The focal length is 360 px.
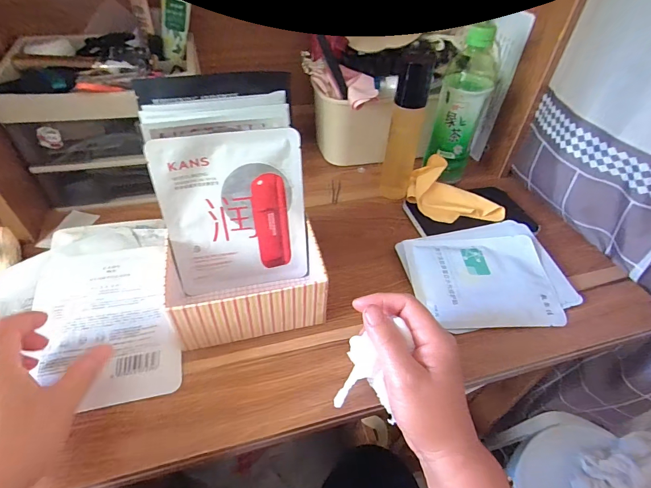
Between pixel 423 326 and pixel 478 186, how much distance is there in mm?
344

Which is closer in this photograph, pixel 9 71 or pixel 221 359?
pixel 221 359

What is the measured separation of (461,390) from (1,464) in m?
0.298

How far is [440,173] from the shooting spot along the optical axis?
500 mm

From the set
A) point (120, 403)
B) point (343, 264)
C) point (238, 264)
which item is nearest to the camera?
point (120, 403)

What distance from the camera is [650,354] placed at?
1.368ft

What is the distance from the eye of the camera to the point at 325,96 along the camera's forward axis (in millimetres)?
518

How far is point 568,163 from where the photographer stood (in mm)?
442

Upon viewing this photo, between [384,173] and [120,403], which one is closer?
[120,403]

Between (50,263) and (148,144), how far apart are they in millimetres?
192

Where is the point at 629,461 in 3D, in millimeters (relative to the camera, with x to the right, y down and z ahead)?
(447, 320, 522)

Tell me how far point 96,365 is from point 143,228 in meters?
0.194

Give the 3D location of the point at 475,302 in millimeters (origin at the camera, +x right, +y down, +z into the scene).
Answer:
(161, 63, 381)

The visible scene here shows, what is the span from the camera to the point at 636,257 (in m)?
0.407

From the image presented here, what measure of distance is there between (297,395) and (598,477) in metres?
0.522

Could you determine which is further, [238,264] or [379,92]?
[379,92]

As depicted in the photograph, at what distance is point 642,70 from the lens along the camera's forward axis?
0.351 m

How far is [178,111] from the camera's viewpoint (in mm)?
316

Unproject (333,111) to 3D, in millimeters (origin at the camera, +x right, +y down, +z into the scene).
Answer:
(12, -196, 526)

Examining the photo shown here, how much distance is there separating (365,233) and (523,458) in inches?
17.68

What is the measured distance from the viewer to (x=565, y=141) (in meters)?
0.438

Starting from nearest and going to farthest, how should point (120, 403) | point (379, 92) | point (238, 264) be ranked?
point (120, 403), point (238, 264), point (379, 92)

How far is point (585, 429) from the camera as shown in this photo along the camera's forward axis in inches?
23.27
